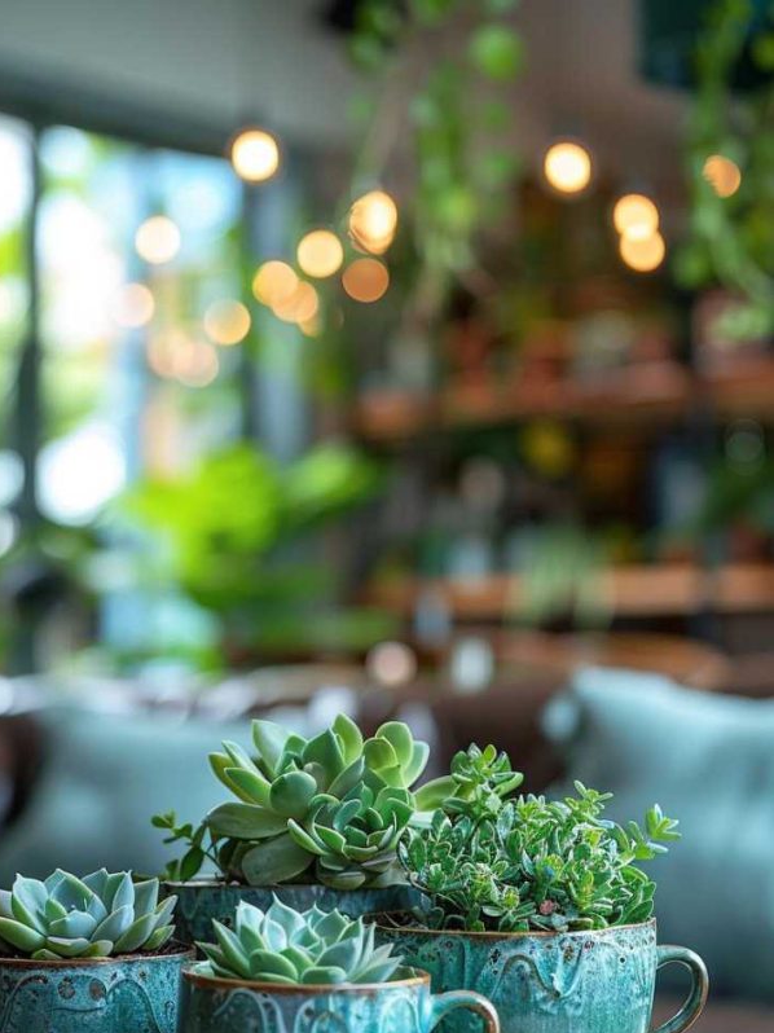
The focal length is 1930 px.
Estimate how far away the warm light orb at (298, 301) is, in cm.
543.0
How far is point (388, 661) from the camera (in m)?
5.820
